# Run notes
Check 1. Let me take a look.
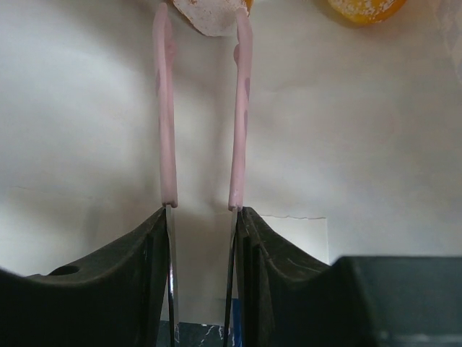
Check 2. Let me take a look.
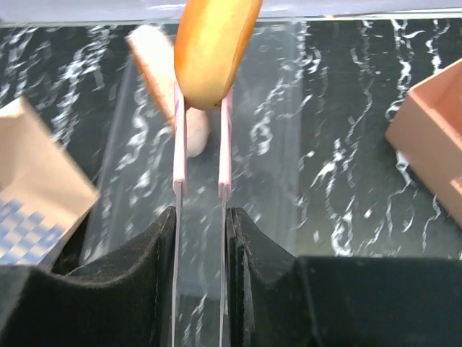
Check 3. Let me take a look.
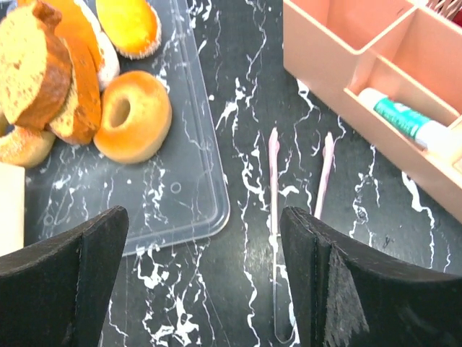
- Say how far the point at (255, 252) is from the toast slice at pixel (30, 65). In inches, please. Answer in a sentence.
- I'd say 10.5 in.
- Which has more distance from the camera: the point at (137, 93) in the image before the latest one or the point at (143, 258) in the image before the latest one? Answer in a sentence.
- The farther one is the point at (137, 93) in the image before the latest one.
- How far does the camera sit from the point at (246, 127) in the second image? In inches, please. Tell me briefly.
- Roughly 15.7 in from the viewpoint.
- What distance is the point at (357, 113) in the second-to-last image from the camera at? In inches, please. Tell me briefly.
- 14.8 in from the camera.
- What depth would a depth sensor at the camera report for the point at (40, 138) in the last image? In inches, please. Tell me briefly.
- Roughly 12.7 in.
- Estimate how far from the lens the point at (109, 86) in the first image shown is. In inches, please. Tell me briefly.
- Depth: 7.2 in.
